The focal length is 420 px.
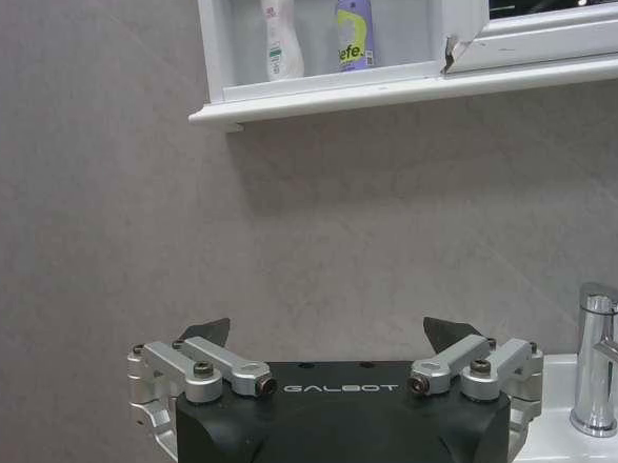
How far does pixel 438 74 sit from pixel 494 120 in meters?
0.15

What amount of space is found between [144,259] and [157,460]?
0.35 metres

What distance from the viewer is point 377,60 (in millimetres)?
565

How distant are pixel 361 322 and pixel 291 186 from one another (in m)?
0.23

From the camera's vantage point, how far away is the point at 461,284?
0.60m

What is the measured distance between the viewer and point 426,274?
0.60 meters

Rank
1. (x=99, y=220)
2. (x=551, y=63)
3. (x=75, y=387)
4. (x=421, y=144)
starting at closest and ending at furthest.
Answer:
1. (x=551, y=63)
2. (x=421, y=144)
3. (x=99, y=220)
4. (x=75, y=387)

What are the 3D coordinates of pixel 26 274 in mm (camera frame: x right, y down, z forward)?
(-472, 72, 681)

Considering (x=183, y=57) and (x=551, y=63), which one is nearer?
(x=551, y=63)

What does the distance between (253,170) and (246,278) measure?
163 mm

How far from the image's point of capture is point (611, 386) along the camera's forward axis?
513 mm

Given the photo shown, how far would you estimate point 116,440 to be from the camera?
711 mm

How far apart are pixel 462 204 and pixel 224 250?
0.35 m

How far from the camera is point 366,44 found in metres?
0.50

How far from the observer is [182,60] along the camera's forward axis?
596 mm

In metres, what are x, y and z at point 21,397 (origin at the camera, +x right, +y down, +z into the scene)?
(-0.509, 0.294, 0.720)

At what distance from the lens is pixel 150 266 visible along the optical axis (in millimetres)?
651

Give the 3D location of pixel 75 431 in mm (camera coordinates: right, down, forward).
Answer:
(-413, 354, 718)

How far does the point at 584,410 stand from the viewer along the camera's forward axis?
52.5cm

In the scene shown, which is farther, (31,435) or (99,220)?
(31,435)

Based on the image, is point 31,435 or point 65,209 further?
point 31,435

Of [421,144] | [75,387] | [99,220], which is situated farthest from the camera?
[75,387]

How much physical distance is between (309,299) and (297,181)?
0.584 ft
